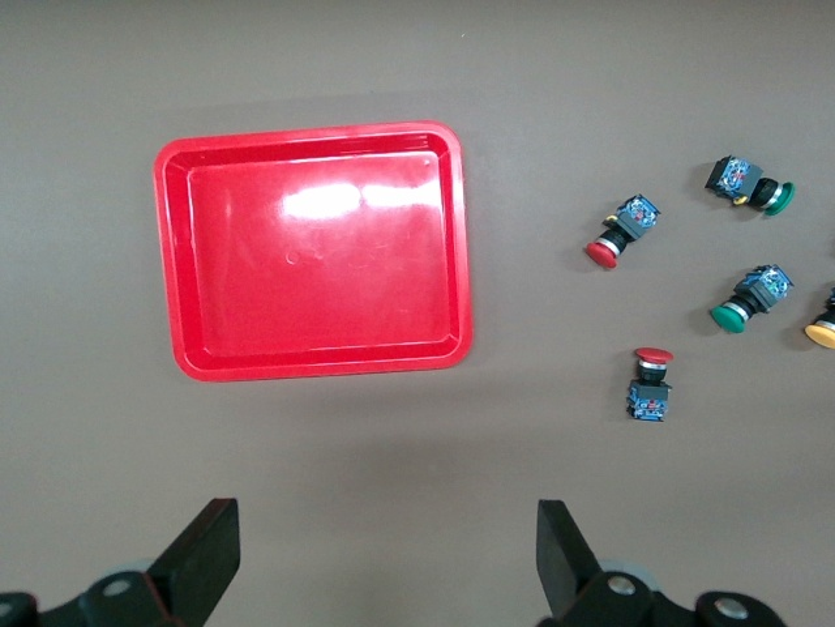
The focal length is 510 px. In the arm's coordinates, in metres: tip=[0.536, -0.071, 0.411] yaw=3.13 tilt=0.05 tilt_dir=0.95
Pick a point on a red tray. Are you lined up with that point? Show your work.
Red tray: at (309, 247)
Where the gripper would land: (422, 328)
Error right in the picture ≈ -0.125 m
Error up in the picture ≈ 0.094 m
Picture right, in the arm's axes = (cos(yaw), sin(yaw)) = (cos(3.13), sin(3.13)) = (-1.000, 0.012)
Picture up, in the arm's axes = (-sin(yaw), cos(yaw)) = (-0.012, -1.000)
Move = error right × picture right + error up × picture up = -0.125 × (-1.000, 0.012) + 0.094 × (-0.012, -1.000) = (0.124, -0.096) m
Target = tip + move = (0.536, -0.071) + (0.124, -0.096) = (0.660, -0.167) m
Length of the move = √(0.124² + (-0.096)²) = 0.157 m
Lined up (within 0.02 m)? 0.157 ≥ 0.02, so no
